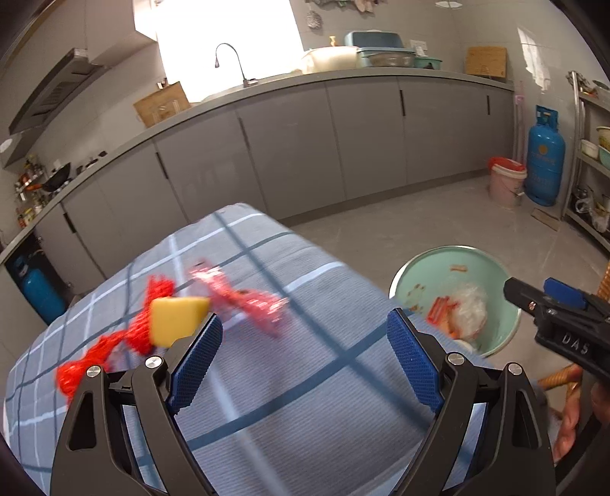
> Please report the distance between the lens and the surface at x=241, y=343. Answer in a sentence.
The depth is 20.8 centimeters.
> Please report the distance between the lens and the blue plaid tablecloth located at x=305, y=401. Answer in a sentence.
The depth is 15.2 centimeters.
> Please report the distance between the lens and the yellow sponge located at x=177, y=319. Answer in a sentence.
The depth is 19.0 centimeters.
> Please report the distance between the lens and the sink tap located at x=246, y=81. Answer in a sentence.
The depth is 114.6 centimeters.
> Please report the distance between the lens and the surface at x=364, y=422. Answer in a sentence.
The depth is 12.7 centimeters.
